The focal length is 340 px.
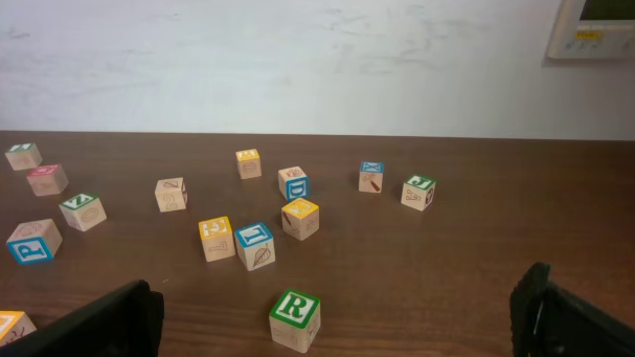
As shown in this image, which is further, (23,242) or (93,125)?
(93,125)

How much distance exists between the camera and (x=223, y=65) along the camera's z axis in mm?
572

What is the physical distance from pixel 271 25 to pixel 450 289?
45.5 centimetres

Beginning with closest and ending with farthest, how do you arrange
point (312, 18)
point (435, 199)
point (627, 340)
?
1. point (627, 340)
2. point (435, 199)
3. point (312, 18)

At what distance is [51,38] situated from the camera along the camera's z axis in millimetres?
565

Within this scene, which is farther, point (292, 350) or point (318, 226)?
point (318, 226)

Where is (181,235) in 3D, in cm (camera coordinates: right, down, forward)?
(-15.4, 6.4, 38.4)

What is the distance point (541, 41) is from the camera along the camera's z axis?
20.61 inches

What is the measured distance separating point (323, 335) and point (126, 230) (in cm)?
26.3

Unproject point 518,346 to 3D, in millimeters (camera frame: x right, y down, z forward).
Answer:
(54, 45, 90)

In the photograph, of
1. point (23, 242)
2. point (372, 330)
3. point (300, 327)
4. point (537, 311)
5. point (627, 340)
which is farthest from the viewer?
point (23, 242)

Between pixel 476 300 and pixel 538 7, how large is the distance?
1.503 ft

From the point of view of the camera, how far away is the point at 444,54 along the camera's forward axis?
0.54 meters

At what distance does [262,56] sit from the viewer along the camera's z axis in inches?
22.08

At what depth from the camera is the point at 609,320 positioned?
0.218ft

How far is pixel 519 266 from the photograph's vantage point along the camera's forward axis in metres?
0.34

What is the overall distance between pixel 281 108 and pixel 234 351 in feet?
1.41

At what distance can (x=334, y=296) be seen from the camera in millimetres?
306

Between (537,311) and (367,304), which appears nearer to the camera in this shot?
(537,311)

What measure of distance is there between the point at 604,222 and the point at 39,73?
890mm

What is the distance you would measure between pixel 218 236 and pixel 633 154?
662 mm

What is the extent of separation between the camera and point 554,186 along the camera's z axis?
46.5cm

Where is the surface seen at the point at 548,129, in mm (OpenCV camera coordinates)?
(411, -87, 594)
